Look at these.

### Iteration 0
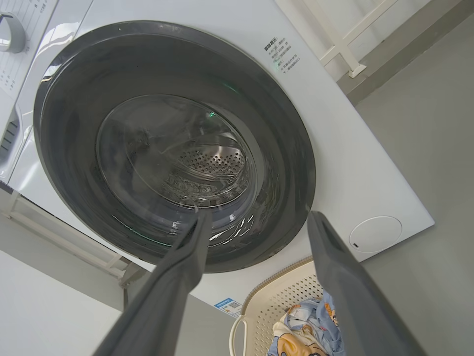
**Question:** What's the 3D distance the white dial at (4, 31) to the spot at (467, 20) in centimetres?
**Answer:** 131.5 centimetres


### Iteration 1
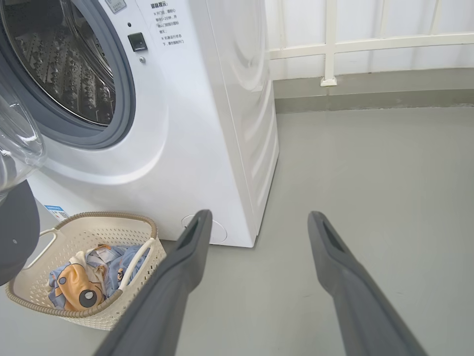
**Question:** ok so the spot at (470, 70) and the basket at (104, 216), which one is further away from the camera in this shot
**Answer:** the spot at (470, 70)

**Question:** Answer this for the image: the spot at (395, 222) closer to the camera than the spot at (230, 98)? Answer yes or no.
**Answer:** no

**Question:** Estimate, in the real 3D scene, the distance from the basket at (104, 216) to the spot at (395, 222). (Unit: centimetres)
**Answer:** 67.3 centimetres


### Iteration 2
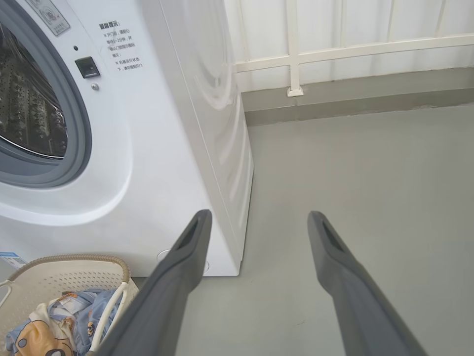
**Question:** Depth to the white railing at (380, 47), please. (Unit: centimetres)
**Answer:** 91.1 centimetres

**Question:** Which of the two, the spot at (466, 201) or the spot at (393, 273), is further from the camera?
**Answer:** the spot at (466, 201)


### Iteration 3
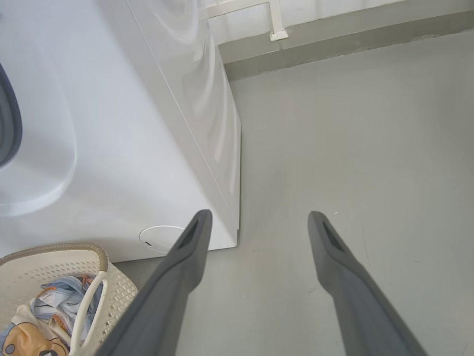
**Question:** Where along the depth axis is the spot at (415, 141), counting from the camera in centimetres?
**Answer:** 51.0 centimetres

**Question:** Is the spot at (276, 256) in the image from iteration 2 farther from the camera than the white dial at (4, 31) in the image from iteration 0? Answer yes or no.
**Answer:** yes

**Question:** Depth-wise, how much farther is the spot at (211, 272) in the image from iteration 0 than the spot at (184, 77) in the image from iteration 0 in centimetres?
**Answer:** 16.1 centimetres

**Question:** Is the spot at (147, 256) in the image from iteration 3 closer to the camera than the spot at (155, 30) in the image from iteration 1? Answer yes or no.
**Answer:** no

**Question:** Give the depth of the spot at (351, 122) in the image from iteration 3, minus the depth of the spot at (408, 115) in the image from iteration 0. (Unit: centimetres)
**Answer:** -13.1 centimetres

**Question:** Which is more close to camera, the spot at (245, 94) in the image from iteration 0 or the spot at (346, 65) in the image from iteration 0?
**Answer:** the spot at (245, 94) in the image from iteration 0

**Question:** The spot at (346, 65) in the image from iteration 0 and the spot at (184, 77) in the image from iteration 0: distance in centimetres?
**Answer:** 102.0 centimetres

